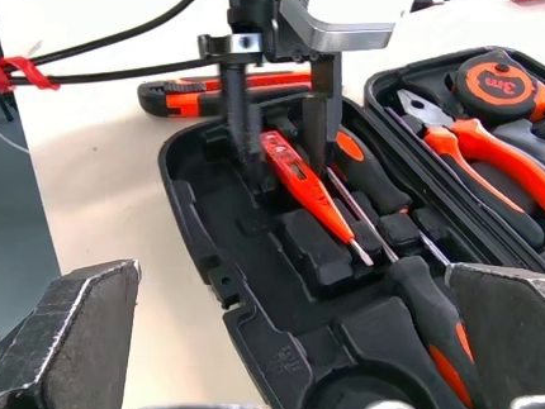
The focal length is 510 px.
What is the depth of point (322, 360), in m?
0.228
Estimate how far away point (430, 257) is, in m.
0.266
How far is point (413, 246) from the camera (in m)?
0.270
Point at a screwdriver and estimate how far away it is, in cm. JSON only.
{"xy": [437, 322], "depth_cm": 23.5}
